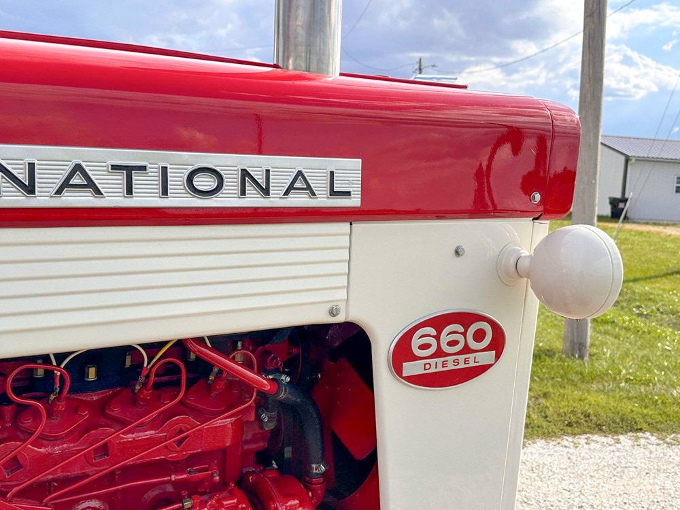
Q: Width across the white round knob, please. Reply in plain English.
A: About 0.15 m, judging by the image.
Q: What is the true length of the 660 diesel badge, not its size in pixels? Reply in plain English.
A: I'd guess 0.15 m.
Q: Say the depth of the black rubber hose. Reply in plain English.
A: Around 1.31 m.
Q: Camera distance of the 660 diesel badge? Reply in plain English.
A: Depth: 1.28 m.
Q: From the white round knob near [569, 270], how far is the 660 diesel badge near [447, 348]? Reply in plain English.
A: About 0.19 m apart.
